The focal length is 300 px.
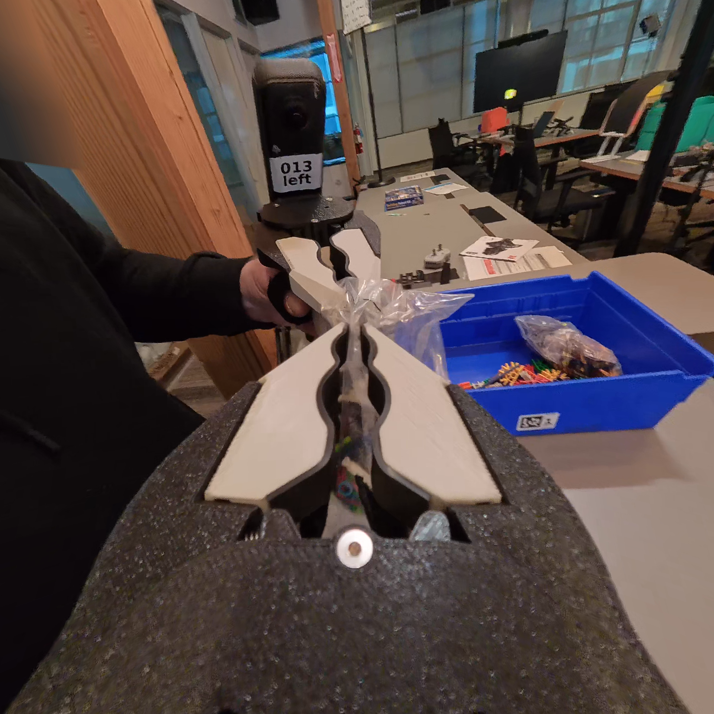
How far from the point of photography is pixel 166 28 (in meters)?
2.744

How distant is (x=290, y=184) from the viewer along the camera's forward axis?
9.40 inches

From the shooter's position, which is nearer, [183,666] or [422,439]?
[183,666]

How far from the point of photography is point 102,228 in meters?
1.595

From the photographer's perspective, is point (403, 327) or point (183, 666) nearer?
point (183, 666)

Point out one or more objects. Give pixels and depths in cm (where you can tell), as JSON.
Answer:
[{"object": "clear plastic bag", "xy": [405, 309]}, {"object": "blue bin", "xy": [579, 405], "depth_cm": 31.2}]

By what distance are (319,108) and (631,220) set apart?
3.328 feet

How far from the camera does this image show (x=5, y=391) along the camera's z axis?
0.185m

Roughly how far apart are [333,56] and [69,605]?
17.681ft

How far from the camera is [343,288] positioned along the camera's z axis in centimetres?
17.1

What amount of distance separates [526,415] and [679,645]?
18.8 centimetres

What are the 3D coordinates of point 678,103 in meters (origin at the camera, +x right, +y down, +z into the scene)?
(0.711, -0.559, 0.661)

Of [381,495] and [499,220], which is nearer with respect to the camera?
[381,495]

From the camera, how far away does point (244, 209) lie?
154.08 inches

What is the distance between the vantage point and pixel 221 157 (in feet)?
11.208

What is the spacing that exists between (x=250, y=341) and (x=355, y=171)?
4827 millimetres

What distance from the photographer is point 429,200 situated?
1.816 m

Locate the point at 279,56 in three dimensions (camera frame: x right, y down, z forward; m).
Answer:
(-1.256, -4.866, 4.854)
